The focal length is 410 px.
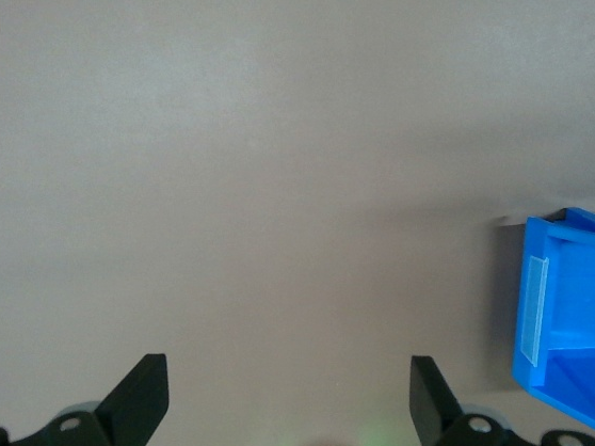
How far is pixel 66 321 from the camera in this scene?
2.159 feet

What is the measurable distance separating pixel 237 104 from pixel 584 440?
1.775 ft

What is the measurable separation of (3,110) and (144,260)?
0.278 metres

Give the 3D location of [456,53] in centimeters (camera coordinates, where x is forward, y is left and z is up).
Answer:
(53.1, -20.9, 22.1)

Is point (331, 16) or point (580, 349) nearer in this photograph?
point (331, 16)

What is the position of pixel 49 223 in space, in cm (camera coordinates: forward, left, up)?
(61.8, 36.3, -0.1)

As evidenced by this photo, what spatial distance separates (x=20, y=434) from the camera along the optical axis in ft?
2.333

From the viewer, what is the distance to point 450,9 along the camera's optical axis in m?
0.521

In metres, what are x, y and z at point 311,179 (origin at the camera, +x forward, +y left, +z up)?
(0.584, -0.021, 0.061)

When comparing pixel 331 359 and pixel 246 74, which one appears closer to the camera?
pixel 246 74

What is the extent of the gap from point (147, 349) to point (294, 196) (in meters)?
0.339

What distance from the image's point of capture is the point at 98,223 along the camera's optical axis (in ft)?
2.019

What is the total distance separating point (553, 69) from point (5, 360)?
0.924 m

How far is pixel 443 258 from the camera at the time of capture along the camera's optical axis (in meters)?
0.597

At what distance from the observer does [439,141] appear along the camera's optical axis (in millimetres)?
560

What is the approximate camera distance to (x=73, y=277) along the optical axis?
0.639 metres

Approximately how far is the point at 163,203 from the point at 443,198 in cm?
39.8

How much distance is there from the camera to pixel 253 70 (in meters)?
0.556

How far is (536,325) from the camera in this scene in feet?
1.840

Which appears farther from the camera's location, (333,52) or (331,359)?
(331,359)

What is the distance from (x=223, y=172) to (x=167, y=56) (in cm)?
16.9
